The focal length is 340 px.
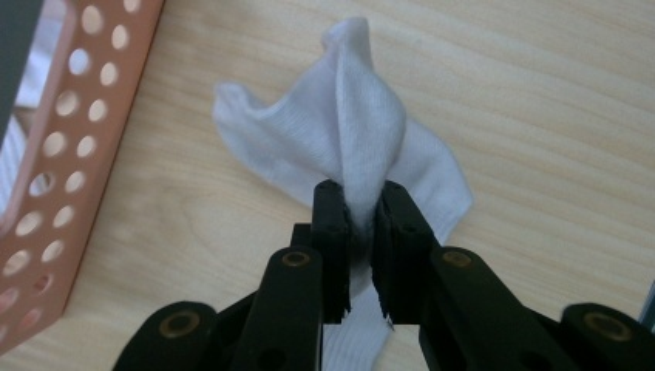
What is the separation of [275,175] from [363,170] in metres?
0.05

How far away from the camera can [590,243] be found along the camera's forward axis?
15.0 cm

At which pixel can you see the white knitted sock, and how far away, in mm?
(348, 139), 93 mm

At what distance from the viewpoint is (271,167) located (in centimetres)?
13.5

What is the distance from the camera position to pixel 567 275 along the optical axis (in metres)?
0.15

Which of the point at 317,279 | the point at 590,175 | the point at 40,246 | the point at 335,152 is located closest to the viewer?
the point at 317,279

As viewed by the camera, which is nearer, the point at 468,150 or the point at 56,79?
the point at 56,79

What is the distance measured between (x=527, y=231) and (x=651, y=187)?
5.6 centimetres

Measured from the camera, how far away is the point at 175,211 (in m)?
0.15

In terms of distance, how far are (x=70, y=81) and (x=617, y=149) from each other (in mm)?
219

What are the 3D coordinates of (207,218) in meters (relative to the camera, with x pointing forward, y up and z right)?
(0.155, -0.016, -0.055)

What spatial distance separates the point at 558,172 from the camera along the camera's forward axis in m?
0.15

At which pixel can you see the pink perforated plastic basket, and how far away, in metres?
[54,172], 0.121 metres

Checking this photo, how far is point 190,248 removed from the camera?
15.6 centimetres

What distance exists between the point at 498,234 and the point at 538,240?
0.02 metres

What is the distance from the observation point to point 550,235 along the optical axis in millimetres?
151

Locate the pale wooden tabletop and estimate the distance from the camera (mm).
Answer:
[543, 93], 147 mm

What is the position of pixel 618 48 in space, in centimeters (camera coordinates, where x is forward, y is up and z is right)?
(14.5, 5.9, 12.7)

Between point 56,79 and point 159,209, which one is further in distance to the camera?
point 159,209

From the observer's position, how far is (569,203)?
15.0 cm
